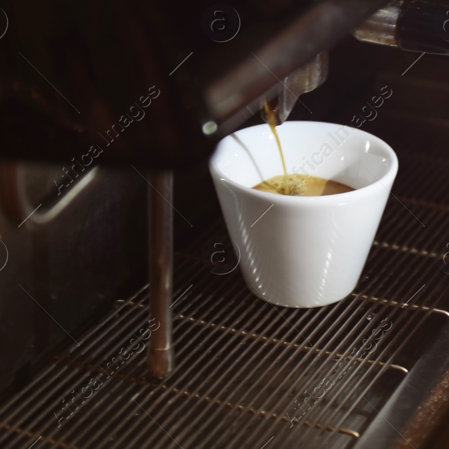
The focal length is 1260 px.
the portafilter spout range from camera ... 45.2 centimeters
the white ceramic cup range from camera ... 47.9 centimeters
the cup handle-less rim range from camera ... 47.7 centimeters
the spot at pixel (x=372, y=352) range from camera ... 47.8 centimeters
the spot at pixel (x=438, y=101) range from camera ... 67.2 centimeters
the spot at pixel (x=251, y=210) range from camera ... 48.3 centimeters
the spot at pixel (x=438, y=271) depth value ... 52.9 centimeters
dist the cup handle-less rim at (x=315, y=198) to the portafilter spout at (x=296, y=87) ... 4.8 centimeters
